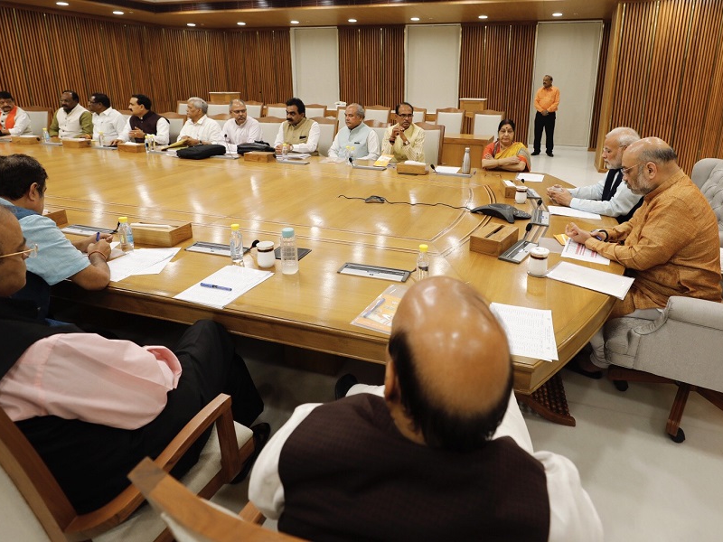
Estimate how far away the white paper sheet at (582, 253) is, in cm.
223.2
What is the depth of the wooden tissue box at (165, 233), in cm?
232.0
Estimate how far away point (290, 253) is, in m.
1.975
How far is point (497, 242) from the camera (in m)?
2.215
